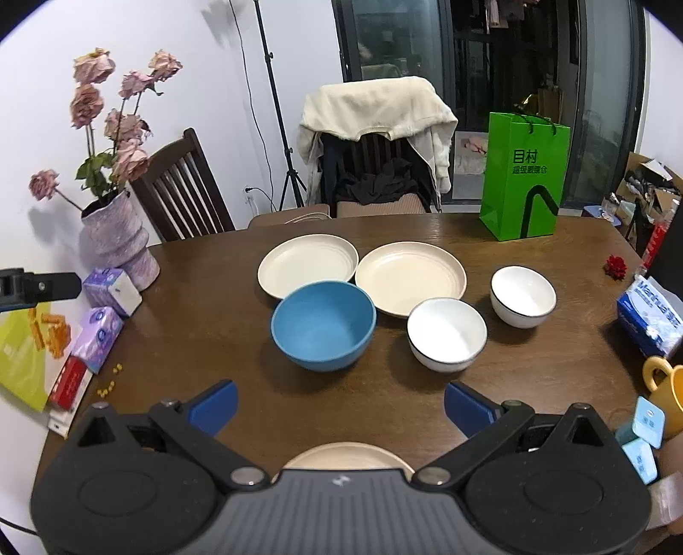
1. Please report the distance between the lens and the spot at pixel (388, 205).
About 50.2 inches
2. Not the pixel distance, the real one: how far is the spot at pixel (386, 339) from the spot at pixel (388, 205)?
About 36.3 inches
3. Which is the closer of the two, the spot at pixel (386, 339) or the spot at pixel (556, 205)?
The spot at pixel (386, 339)
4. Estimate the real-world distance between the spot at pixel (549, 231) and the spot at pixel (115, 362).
About 40.0 inches
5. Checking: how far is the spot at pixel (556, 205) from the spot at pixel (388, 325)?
About 19.7 inches
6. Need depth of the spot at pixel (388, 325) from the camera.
About 20.2 inches
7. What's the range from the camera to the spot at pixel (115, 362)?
About 20.7 inches
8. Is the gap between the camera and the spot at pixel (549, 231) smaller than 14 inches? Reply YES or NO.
NO
